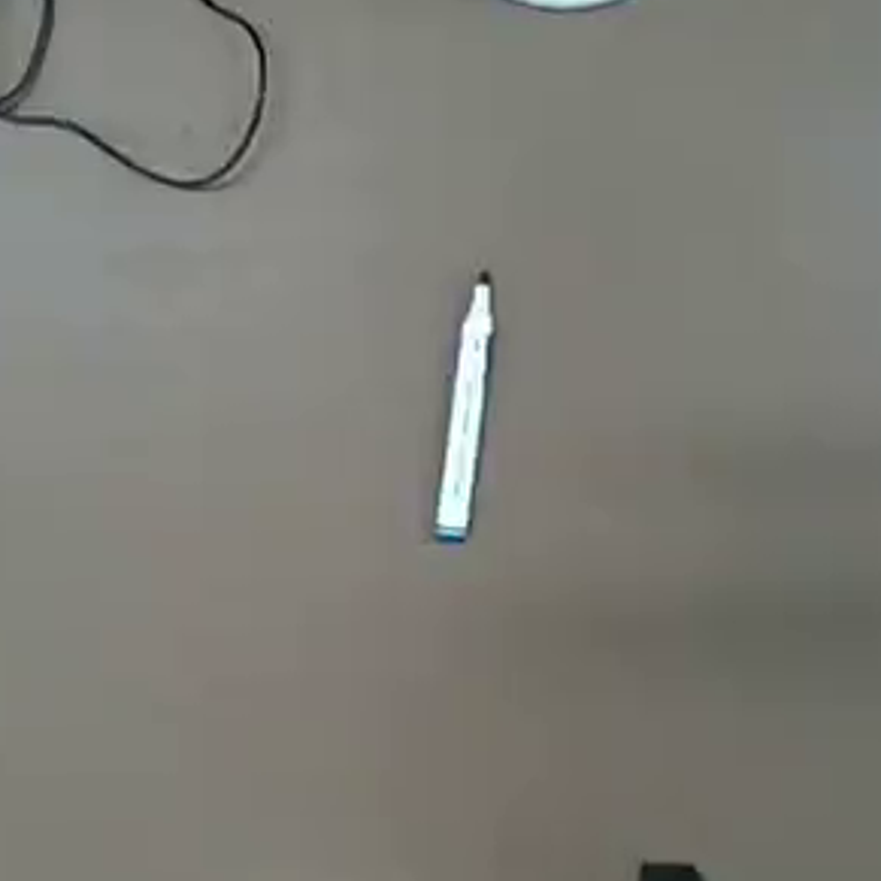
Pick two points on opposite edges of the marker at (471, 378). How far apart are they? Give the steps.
Actual size ~ 13.6 cm
Edges: (449, 541), (486, 274)
Size in pixels = sqrt((486 - 449)**2 + (541 - 274)**2) = 270 px
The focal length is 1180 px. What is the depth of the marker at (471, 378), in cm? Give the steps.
Distance = focal length * actual size / size in pixels = 1180 * 13.6 / 270 = 59.4 cm
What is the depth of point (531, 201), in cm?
58.7
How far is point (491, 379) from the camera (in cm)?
60.0
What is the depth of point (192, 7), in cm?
58.6
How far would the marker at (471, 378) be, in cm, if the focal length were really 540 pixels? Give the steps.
Distance = focal length * actual size / size in pixels = 540 * 13.6 / 270 = 27.2 cm
